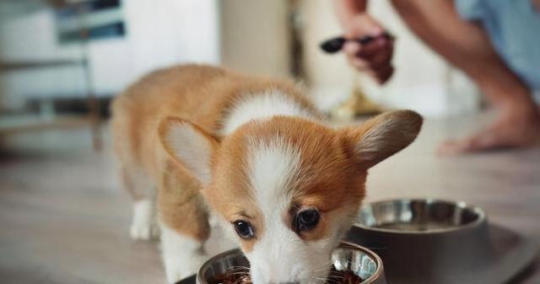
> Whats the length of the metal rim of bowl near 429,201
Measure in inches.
4.9
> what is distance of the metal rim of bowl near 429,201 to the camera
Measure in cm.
90.0
